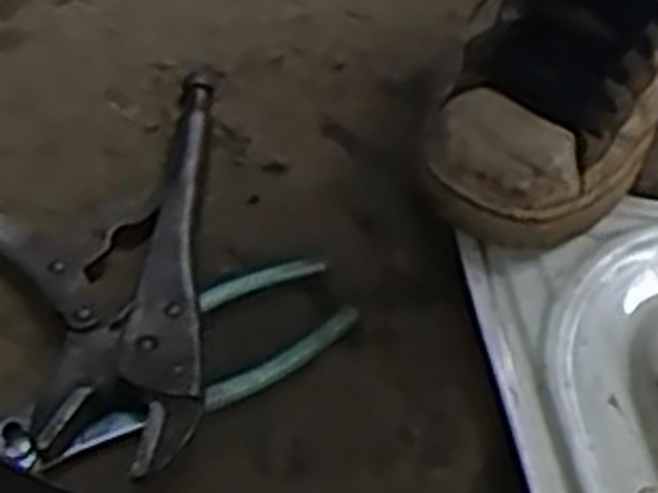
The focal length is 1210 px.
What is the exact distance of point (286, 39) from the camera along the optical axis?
0.645 m

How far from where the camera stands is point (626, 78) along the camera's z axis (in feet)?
1.840

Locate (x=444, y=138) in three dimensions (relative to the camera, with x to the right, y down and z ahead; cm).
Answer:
(5.3, -5.0, 55.4)

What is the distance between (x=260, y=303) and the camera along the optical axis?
55.0 cm

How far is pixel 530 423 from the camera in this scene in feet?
1.682

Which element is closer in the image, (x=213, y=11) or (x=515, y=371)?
(x=515, y=371)

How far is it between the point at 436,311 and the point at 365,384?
2.02 inches

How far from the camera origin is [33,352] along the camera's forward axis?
0.542m

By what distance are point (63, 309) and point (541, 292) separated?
21.0 centimetres

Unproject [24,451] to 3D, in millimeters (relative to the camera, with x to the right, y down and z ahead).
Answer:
(-123, 83, 505)

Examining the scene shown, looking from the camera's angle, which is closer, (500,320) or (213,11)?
(500,320)

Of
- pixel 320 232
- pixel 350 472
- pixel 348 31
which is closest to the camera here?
pixel 350 472

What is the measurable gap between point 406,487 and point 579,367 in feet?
0.296

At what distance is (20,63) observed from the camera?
2.086 ft

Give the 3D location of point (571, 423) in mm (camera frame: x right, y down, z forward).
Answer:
(102, 74, 511)

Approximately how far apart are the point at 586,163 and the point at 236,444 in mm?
199

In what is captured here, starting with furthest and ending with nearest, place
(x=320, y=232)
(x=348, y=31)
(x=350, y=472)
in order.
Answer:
(x=348, y=31), (x=320, y=232), (x=350, y=472)

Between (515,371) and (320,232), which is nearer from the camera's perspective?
(515,371)

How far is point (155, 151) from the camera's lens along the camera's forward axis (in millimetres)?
607

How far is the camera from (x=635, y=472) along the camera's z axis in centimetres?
49.6

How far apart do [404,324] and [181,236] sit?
109mm

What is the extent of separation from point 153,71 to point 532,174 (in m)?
0.214

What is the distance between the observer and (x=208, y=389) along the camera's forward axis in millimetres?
521
